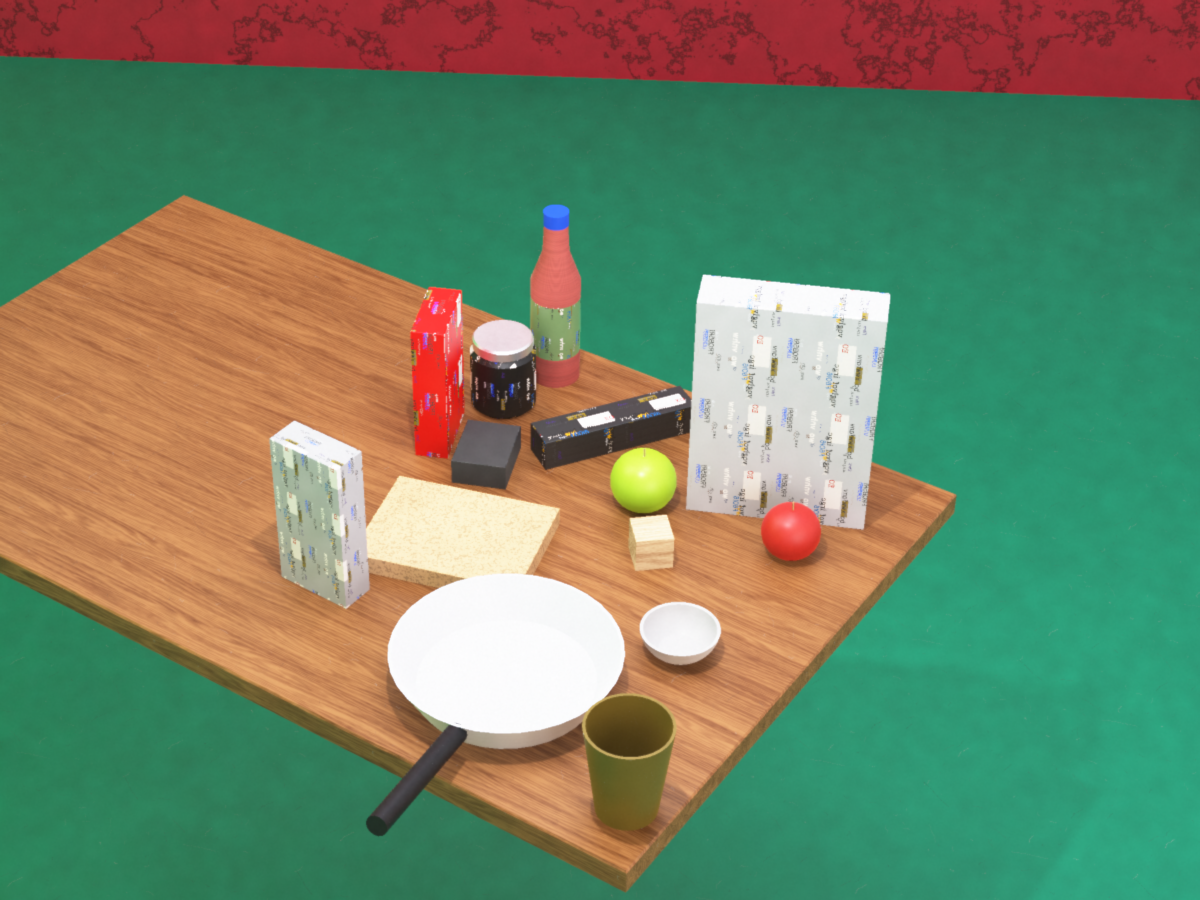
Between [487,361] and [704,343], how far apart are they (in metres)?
0.332

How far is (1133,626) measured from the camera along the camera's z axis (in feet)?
11.762

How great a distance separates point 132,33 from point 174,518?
2.887m

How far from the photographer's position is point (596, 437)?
8.359ft

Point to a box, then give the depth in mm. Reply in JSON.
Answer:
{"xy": [437, 372], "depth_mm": 2486}

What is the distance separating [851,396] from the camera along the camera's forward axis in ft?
7.745

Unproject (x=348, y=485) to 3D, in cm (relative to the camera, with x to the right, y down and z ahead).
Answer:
(-25.9, 3.7, 225.9)

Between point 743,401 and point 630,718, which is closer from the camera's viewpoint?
point 630,718

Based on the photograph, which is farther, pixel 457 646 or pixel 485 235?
pixel 485 235

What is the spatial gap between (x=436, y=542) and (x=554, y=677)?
23.4cm

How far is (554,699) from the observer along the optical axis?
2230 mm

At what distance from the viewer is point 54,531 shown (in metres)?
2.439

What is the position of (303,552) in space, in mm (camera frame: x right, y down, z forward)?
(-316, 109, 2336)

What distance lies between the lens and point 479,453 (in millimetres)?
2513

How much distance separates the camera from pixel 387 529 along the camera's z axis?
241.4 cm

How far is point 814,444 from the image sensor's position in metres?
2.406

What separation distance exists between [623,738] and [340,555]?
0.388 m

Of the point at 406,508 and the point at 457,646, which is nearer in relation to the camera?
the point at 457,646

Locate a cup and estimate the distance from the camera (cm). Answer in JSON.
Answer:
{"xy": [628, 779], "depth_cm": 203.8}
